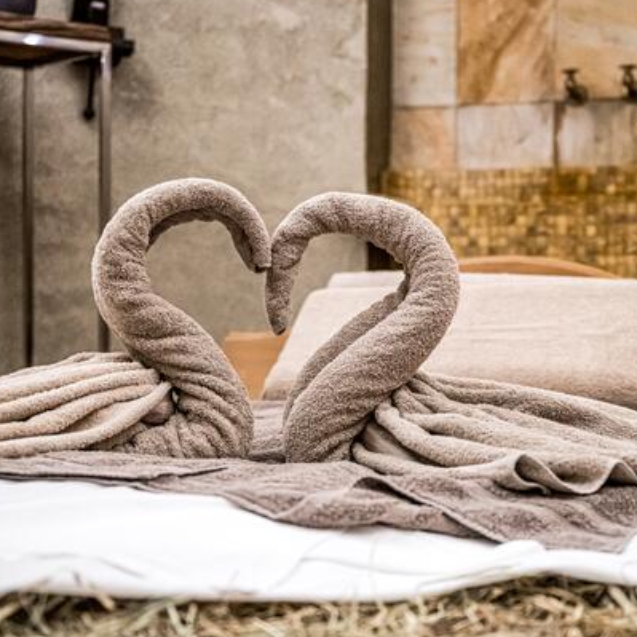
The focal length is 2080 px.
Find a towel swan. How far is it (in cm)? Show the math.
Pixel: (170, 326)
Edges: (163, 185), (195, 457)
Size in the image = √((195 − 163)² + (457 − 185)²) = 274 px
Physical size ≈ 34.1 cm
Distance = focal length × physical size ÷ size in the image = 2080 × 34.1 ÷ 274 = 258.9 cm
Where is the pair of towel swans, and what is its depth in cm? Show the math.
Pixel: (326, 374)
Edges: (106, 320), (454, 310)
Size in the image = √((454 − 106)² + (320 − 310)²) = 348 px
Physical size ≈ 43.4 cm
Distance = focal length × physical size ÷ size in the image = 2080 × 43.4 ÷ 348 = 259.4 cm
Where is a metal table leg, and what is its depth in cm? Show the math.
Pixel: (104, 166)
Edges: (101, 348), (107, 48)
Size in the image = √((107 − 101)² + (348 − 48)²) = 300 px
Physical size ≈ 57.5 cm
Distance = focal length × physical size ÷ size in the image = 2080 × 57.5 ÷ 300 = 398.7 cm
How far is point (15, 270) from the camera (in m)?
4.208
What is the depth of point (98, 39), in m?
3.940
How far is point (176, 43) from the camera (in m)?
4.409
